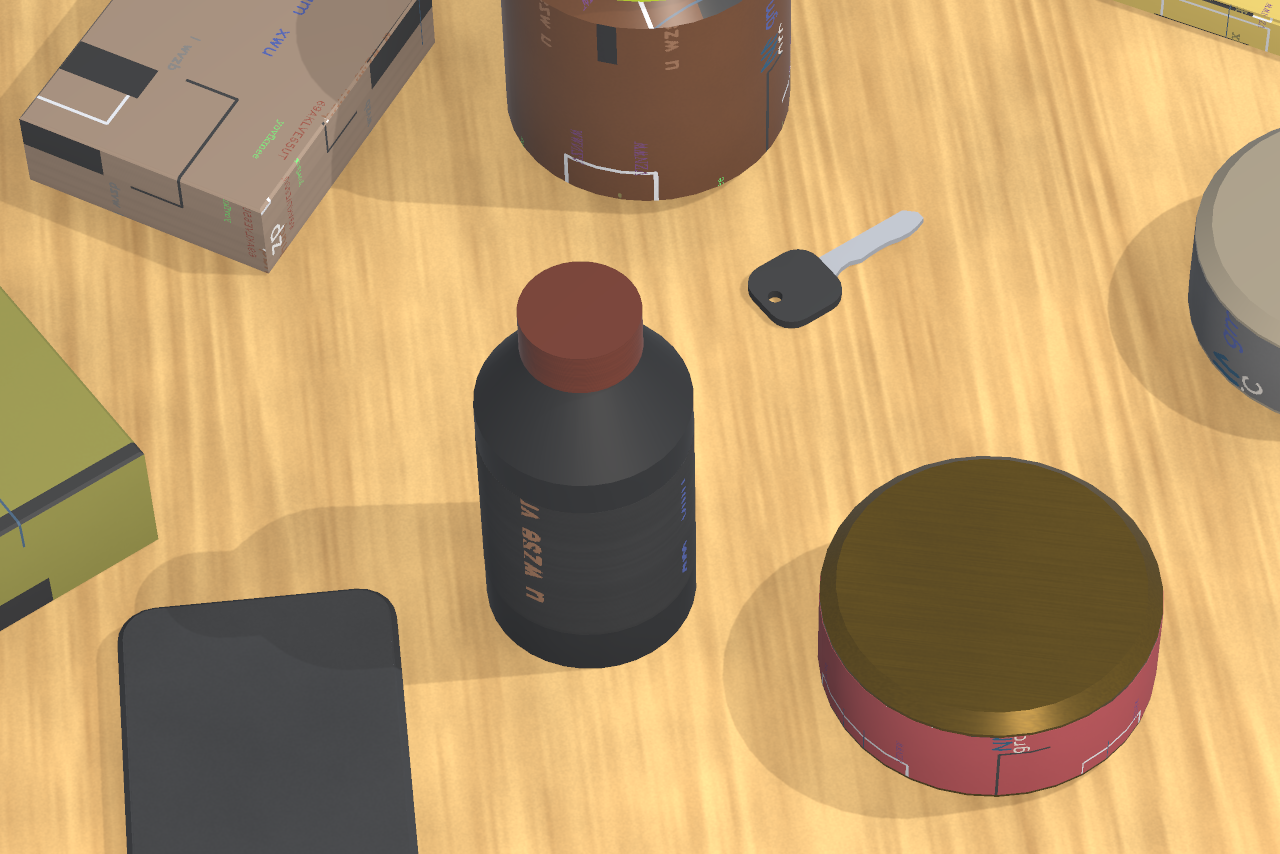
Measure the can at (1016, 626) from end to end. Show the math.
Physical span: about 8.4 cm
Edges: (818, 620), (1160, 632)
Span in pixels = sqrt((1160 - 818)^2 + (632 - 620)^2) = 342 px
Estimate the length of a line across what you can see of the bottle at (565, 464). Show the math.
Physical span: about 5.3 cm
Edges: (477, 467), (694, 462)
Span in pixels = sqrt((694 - 477)^2 + (467 - 462)^2) = 217 px
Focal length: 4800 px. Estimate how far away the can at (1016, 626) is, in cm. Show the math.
Distance = focal length * physical span / span in pixels = 4800 * 8.4 / 342 = 117.9 cm
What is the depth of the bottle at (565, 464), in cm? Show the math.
Distance = focal length * physical span / span in pixels = 4800 * 5.3 / 217 = 117.2 cm
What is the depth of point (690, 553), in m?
1.203
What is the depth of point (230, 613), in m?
1.214
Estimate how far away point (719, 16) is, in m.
1.247
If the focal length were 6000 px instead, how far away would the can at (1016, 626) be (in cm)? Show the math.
Distance = focal length * physical span / span in pixels = 6000 * 8.4 / 342 = 147.4 cm
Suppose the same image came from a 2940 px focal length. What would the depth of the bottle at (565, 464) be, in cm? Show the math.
Distance = focal length * physical span / span in pixels = 2940 * 5.3 / 217 = 71.8 cm
